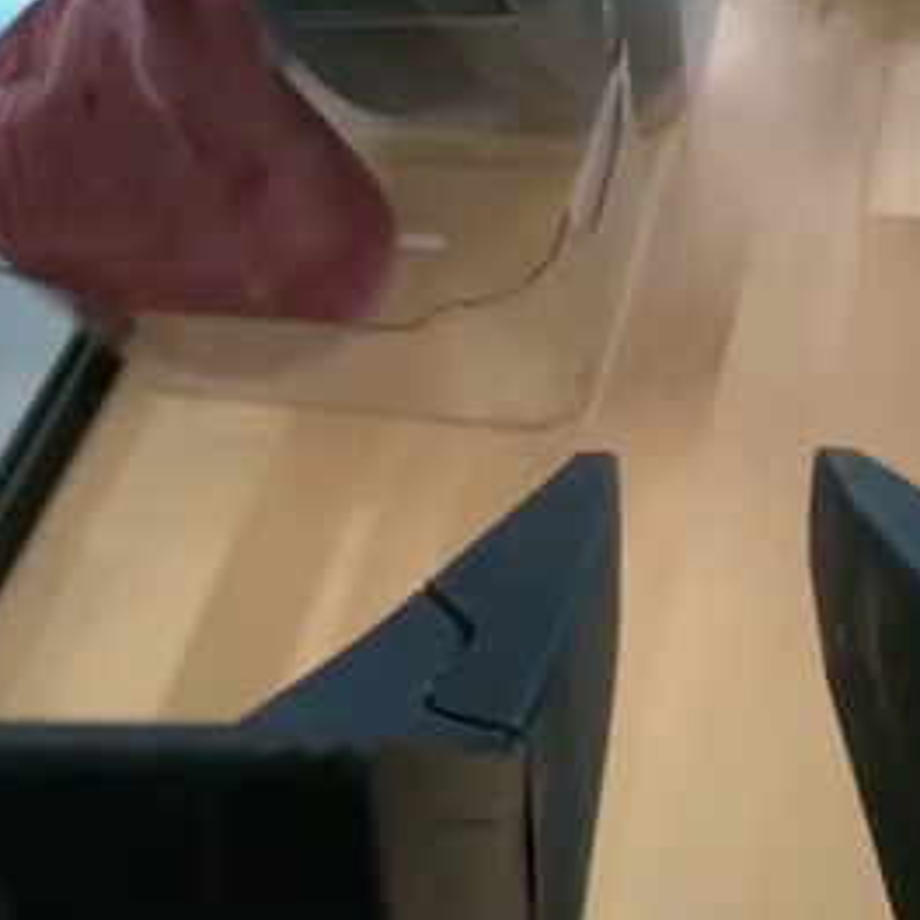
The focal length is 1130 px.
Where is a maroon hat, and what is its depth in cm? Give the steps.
Location: (123, 158)
Edges: (4, 31), (327, 318)
Span in pixels = √((327 − 4)² + (318 − 31)²) = 432 px
Physical span ≈ 17.6 cm
Distance = focal length × physical span ÷ span in pixels = 1130 × 17.6 ÷ 432 = 46.0 cm
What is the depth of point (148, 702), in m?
0.448
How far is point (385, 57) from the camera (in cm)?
55.5
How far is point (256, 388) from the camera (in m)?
0.528
